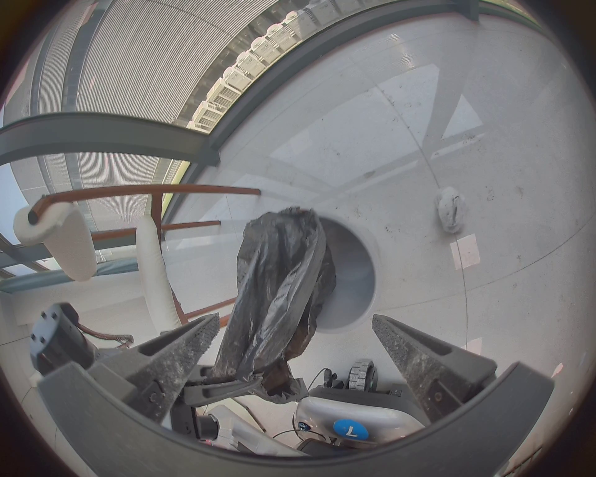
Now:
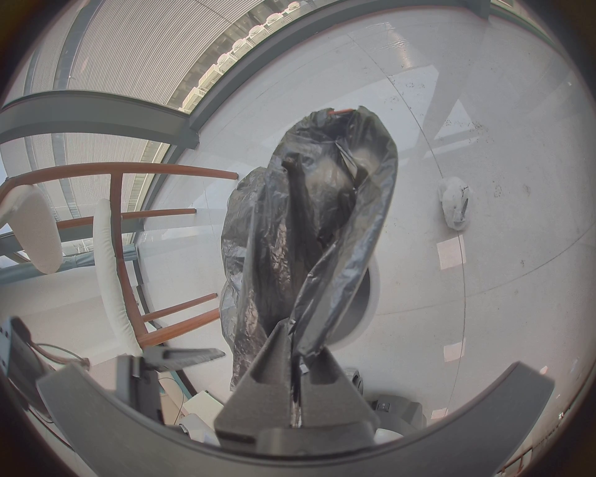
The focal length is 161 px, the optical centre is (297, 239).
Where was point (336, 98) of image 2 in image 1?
[342, 121]
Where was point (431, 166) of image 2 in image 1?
[428, 178]
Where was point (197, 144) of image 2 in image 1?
[218, 162]
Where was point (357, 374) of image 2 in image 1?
[371, 364]
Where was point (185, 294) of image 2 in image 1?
[209, 298]
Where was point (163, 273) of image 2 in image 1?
[186, 280]
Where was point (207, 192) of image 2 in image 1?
[230, 205]
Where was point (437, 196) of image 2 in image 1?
[434, 204]
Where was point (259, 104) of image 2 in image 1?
[275, 125]
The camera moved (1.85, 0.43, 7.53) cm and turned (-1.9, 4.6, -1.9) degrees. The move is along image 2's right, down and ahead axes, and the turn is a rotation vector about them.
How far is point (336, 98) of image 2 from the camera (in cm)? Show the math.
Same point in image 1: (342, 121)
Lens distortion: too large to triangulate
Depth by eye ≈ 34.6 cm
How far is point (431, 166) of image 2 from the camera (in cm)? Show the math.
Same point in image 1: (428, 178)
Lens distortion: too large to triangulate
Depth by eye ≈ 27.5 cm
